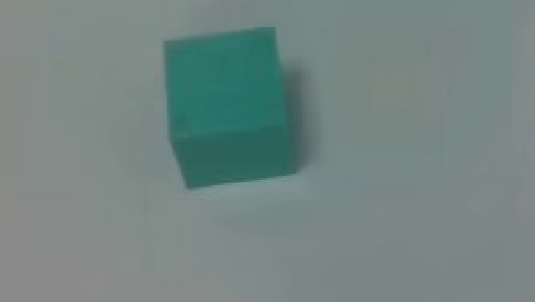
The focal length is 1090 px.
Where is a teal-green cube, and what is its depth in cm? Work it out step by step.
Location: (228, 124)
Opposite edges: (170, 116), (284, 99)
Apparent size = sqrt((284 - 170)^2 + (116 - 99)^2) = 115 px
Physical size: about 3.7 cm
Depth = focal length * physical size / apparent size = 1090 * 3.7 / 115 = 35.1 cm
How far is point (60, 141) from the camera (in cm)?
40.4
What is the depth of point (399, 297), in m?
0.365
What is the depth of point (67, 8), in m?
0.441
